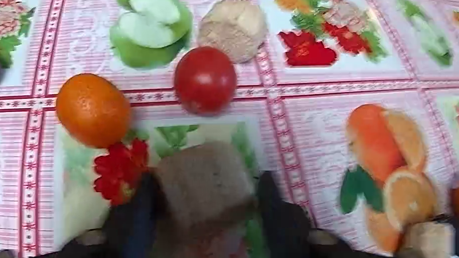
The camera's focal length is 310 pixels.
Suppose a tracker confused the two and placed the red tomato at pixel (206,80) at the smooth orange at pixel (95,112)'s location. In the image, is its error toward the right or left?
left

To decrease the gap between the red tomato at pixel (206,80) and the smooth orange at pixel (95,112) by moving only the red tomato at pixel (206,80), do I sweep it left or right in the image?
left

